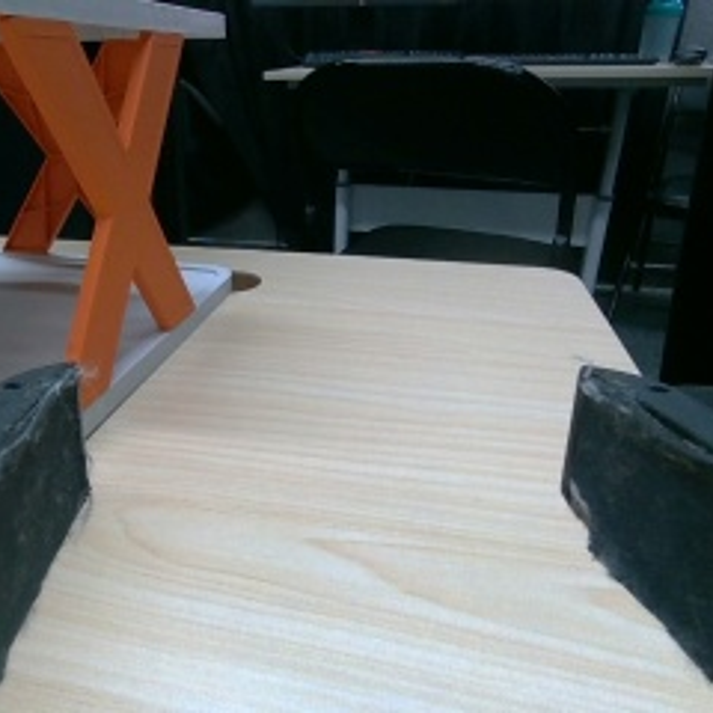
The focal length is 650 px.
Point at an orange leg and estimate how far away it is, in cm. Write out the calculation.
Location: (108, 147)
Edges: (84, 54), (100, 392)
Apparent size = sqrt((100 - 84)^2 + (392 - 54)^2) = 338 px
True size: about 13.6 cm
Depth = focal length * true size / apparent size = 650 * 13.6 / 338 = 26.2 cm
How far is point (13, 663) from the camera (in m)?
0.175
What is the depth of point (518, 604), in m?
0.193
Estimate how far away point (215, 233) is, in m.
2.279
